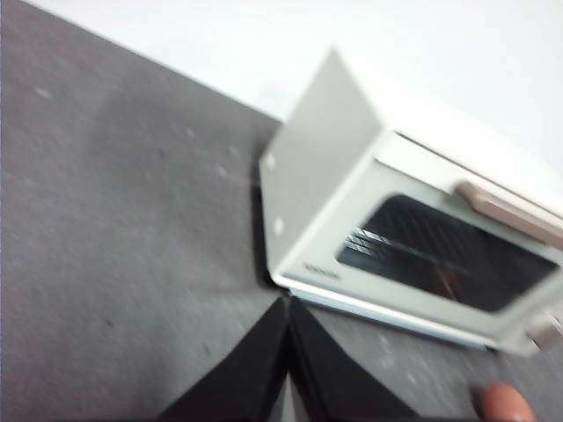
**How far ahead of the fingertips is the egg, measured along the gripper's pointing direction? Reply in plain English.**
Something like 20.5 cm.

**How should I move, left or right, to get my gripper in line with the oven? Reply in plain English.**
The oven? right.

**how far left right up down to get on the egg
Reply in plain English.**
Adjust 21.7 cm right and 25.1 cm down.

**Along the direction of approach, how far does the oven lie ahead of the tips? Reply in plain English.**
Around 19.9 cm to go.

